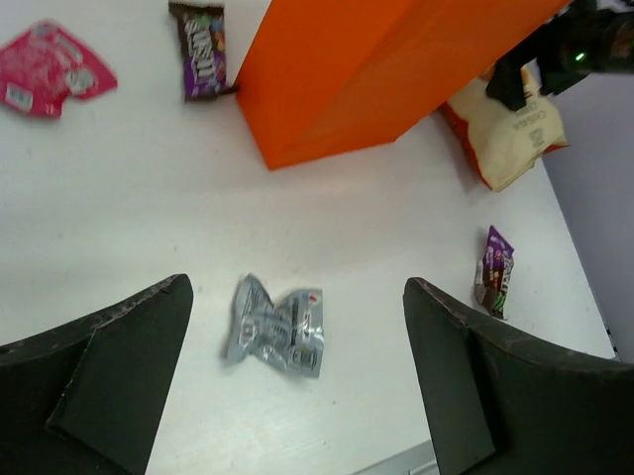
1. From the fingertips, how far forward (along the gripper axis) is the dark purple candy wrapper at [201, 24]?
Roughly 37.6 cm ahead of the tips.
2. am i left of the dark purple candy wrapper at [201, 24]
No
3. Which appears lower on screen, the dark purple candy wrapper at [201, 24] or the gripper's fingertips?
The gripper's fingertips are lower in the image.
